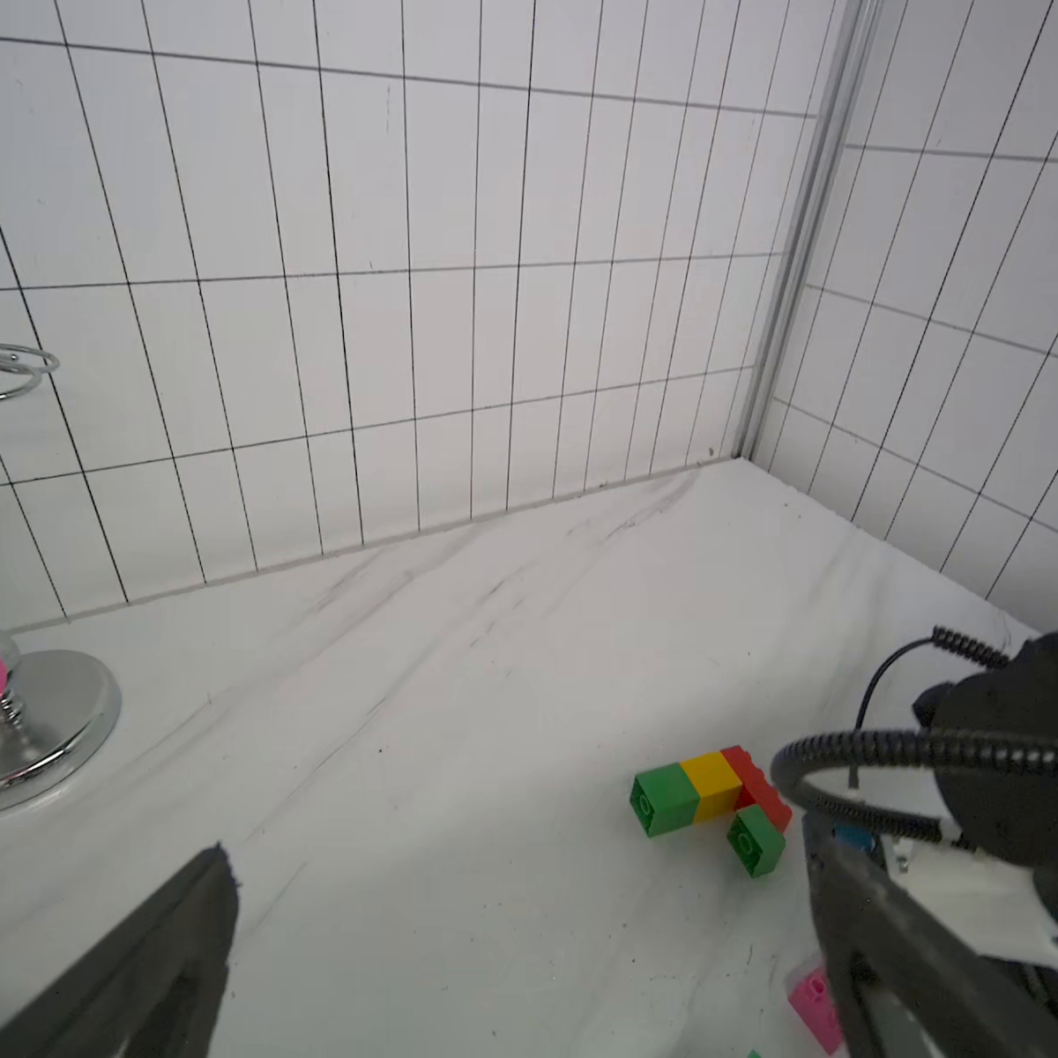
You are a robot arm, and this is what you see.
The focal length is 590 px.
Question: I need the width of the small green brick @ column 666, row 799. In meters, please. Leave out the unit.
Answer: 0.046

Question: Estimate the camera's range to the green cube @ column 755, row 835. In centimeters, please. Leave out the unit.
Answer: 41.5

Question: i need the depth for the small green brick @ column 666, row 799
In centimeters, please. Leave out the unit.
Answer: 43.3

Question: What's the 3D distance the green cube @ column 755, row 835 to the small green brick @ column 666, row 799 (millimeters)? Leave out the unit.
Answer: 61

